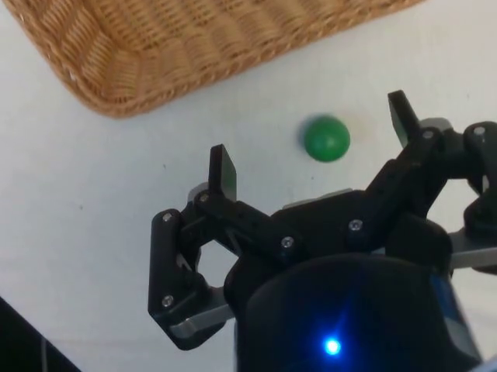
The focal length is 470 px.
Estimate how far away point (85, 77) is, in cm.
36.5
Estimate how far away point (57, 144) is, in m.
0.47
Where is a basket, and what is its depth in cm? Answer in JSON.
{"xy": [128, 56], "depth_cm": 39.7}
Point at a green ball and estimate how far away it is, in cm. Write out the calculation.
Location: (327, 139)
Edge pixels: (304, 139), (349, 139)
Size in pixels = 349 - 304 = 45 px
True size ≈ 4.1 cm
Depth = focal length × true size / size in pixels = 470 × 4.1 / 45 = 42.8 cm
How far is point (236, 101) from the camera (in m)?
0.44
